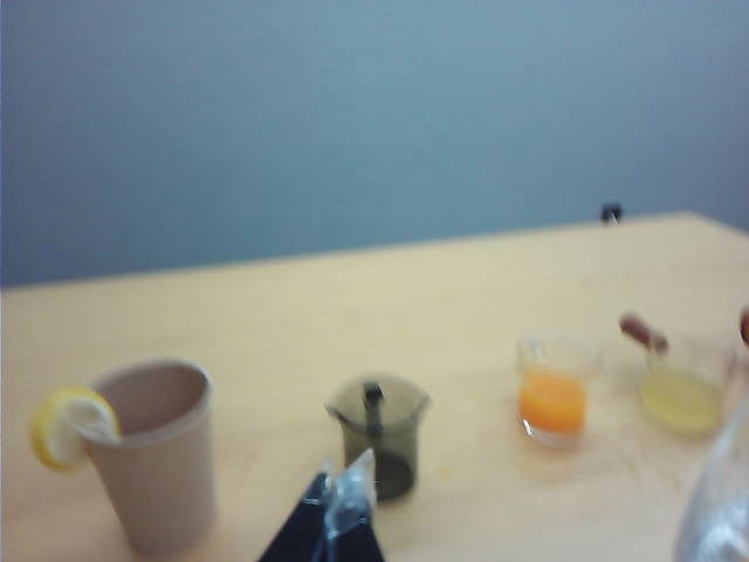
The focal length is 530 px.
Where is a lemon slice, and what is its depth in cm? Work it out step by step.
Position in the image: (74, 410)
Edge pixels: (53, 394), (84, 449)
Apparent span = √((84 − 53)² + (449 − 394)²) = 63 px
Physical span ≈ 3.3 cm
Depth = focal length × physical span / apparent span = 530 × 3.3 / 63 = 27.8 cm
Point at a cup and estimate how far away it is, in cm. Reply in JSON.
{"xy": [157, 471], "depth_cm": 28.2}
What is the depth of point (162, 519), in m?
0.30
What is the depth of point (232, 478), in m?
0.37
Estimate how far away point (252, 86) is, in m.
1.25
